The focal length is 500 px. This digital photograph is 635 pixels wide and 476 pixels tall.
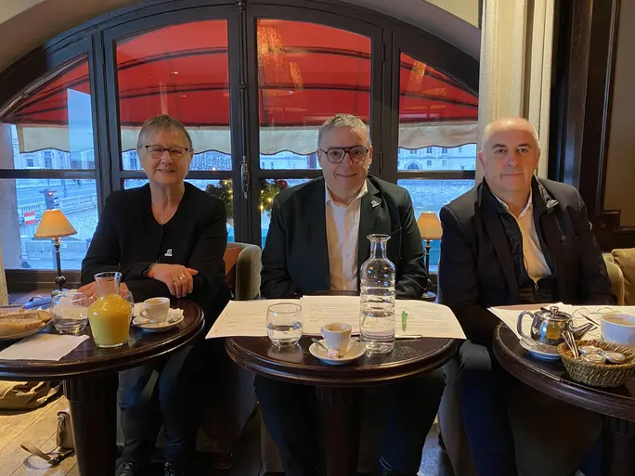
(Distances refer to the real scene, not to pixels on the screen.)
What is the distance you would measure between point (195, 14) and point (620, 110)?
9.38ft

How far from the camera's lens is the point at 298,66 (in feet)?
12.4

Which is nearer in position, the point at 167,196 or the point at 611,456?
the point at 611,456

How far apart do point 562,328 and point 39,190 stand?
4.13 metres

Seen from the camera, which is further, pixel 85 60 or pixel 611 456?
pixel 85 60

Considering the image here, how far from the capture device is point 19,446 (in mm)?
2062

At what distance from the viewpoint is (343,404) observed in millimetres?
1291

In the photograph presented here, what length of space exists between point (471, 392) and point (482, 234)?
532 mm

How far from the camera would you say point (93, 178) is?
3.95 m

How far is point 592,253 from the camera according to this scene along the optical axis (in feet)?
5.74

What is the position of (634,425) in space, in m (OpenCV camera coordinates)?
(0.73, 0.43, 1.13)

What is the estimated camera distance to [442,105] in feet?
11.9

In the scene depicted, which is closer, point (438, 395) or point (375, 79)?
point (438, 395)

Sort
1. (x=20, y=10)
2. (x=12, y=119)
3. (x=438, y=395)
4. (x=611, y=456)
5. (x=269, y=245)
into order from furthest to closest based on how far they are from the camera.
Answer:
(x=12, y=119)
(x=20, y=10)
(x=269, y=245)
(x=438, y=395)
(x=611, y=456)

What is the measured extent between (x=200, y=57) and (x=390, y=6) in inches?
57.6

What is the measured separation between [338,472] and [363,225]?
839 mm

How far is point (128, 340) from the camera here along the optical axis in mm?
1362

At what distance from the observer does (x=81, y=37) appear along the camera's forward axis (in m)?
3.78

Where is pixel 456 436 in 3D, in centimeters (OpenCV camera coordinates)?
(49, 70, 174)

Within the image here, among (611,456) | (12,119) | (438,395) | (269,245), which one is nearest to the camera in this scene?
(611,456)

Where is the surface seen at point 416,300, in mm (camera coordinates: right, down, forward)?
(329, 207, 1659)

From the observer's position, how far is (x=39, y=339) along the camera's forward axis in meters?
1.38

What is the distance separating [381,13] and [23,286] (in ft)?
11.5
